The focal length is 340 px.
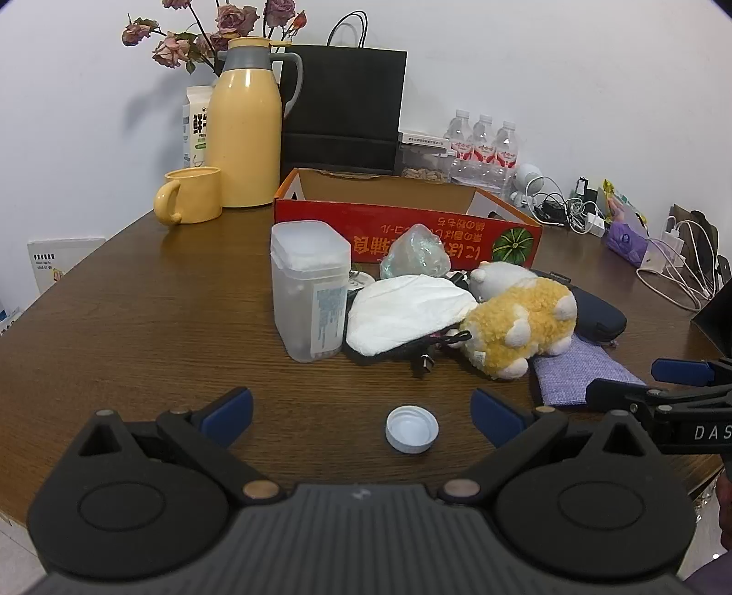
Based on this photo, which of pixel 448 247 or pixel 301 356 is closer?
pixel 301 356

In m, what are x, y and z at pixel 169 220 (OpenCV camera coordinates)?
(-0.285, -0.114, 0.431)

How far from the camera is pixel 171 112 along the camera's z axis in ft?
2.167

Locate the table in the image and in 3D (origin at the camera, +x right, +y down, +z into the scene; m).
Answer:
(136,298), at (-0.222, -0.001, 0.280)

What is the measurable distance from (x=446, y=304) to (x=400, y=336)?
0.053 metres

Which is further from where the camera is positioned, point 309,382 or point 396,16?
point 396,16

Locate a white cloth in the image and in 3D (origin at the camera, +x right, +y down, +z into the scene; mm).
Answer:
(403, 314), at (27, 12, 250)

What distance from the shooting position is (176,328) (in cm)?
25.0

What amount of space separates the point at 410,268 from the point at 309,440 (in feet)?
0.596

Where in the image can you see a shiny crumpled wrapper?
[414, 252]

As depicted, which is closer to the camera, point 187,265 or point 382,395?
point 382,395

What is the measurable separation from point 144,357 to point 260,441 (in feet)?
0.390

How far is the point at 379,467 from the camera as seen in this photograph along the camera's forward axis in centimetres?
16.7

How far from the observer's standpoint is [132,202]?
756mm

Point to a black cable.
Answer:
(423, 355)

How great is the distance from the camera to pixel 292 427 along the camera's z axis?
0.607ft

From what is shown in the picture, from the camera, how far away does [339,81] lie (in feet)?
1.939

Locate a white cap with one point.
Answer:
(412, 429)

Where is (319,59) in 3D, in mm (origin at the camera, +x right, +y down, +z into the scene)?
(-92, -479, 567)

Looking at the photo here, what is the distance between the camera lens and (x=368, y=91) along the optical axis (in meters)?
0.600

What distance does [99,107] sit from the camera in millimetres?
609

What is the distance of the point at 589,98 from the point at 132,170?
1268 mm

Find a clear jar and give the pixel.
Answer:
[310,291]
